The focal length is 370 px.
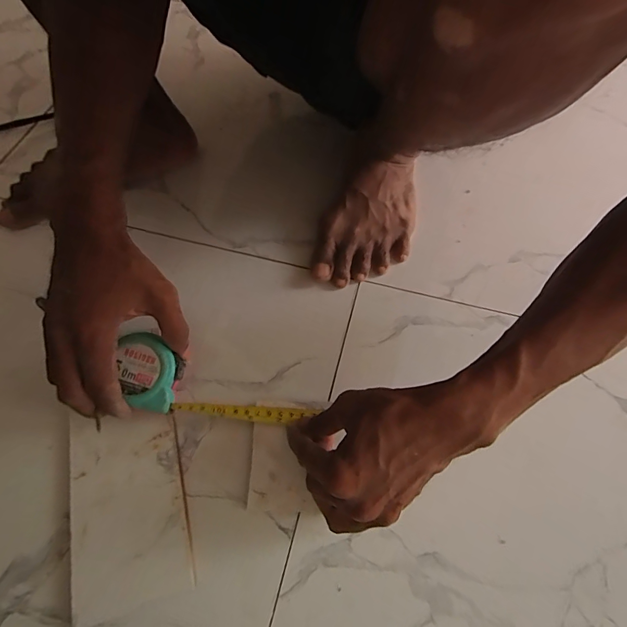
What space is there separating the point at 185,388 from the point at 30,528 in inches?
6.33

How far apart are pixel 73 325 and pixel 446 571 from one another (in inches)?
13.45

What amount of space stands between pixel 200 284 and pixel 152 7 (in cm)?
24.1

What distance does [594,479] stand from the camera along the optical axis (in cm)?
33.0

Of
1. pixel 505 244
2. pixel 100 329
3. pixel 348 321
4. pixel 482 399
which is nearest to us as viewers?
pixel 482 399

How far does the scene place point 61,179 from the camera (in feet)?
0.92

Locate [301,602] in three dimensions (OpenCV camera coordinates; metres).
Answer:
(-0.009, 0.221, 0.285)

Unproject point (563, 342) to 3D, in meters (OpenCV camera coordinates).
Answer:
(0.156, 0.018, 0.232)

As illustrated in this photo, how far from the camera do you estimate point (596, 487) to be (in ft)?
1.07

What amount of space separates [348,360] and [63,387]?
0.786 feet

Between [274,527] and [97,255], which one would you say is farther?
[274,527]

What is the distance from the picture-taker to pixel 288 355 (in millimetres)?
377

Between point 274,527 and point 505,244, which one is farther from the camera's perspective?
point 505,244

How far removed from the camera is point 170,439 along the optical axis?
32.9 centimetres

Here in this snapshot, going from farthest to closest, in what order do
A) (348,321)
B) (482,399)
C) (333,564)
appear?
(348,321), (333,564), (482,399)

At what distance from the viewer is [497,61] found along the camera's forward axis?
0.407 ft

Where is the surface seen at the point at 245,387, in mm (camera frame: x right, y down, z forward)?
(-67, 72, 361)

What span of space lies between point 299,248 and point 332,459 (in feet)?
0.83

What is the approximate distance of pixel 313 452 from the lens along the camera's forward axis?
27.2 cm

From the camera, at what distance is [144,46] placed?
0.974 ft

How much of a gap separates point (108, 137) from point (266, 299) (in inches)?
7.91

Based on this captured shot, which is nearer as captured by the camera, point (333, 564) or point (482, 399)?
point (482, 399)

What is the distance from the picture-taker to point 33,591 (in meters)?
0.29
